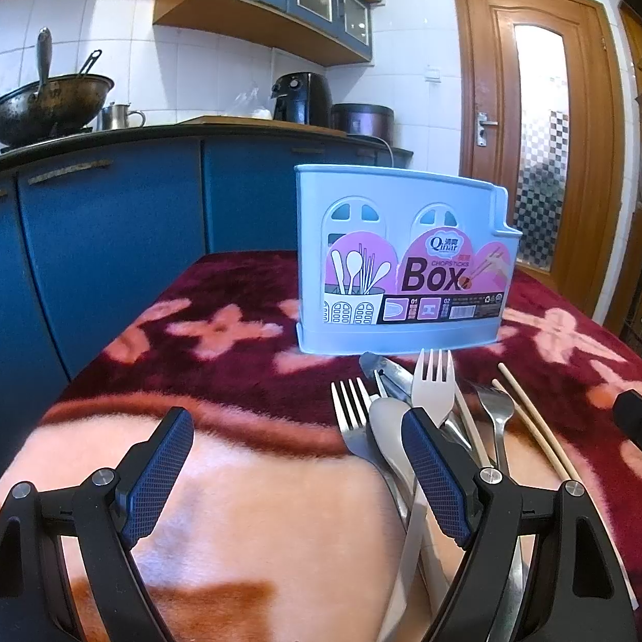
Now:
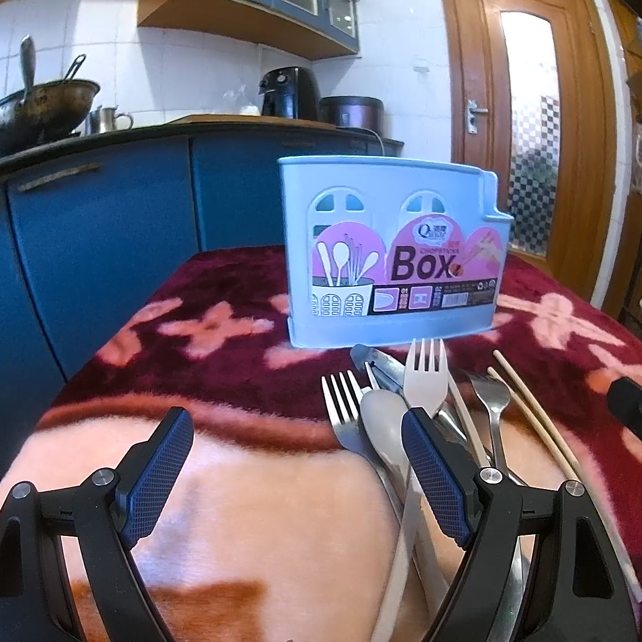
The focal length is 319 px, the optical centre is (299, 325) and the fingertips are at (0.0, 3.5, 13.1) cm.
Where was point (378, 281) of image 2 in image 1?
[389, 291]
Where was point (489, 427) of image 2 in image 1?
[493, 437]
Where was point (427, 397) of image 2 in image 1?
[434, 406]
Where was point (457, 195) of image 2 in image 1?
[469, 209]
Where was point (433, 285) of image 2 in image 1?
[442, 297]
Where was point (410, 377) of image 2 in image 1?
[418, 386]
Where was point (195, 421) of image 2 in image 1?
[203, 422]
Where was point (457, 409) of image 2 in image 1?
[463, 419]
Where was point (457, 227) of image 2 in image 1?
[468, 241]
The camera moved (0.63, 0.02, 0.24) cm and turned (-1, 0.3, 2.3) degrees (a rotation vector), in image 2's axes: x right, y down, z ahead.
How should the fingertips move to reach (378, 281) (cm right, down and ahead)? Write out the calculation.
Match in image 1: (389, 291)
Lens distortion: small
Without the rotation = (389, 291) rotated by (1, -0.3, -2.3) degrees = (386, 282)
Disparity in x = 386 - 378 = 8 px, too small to triangulate
Depth: about 21.8 cm
Right of the camera: about 5.6 cm
Down from the camera: about -3.1 cm
From the fingertips = (right, down, depth) - fingertips = (5.6, -3.1, 21.8) - (0.0, 3.5, 13.1) = (5.6, -6.6, 8.7) cm
Would closing now pinch that exact spot? no
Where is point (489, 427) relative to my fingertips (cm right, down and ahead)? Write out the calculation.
Match in image 1: (493, 437)
Lens distortion: too large to triangulate
Depth: about 14.4 cm
Right of the camera: about 10.3 cm
Down from the camera: about 5.5 cm
From the fingertips = (right, down, depth) - fingertips = (10.3, 5.5, 14.4) - (0.0, 3.5, 13.1) = (10.3, 2.0, 1.3) cm
Would closing now pinch that exact spot? no
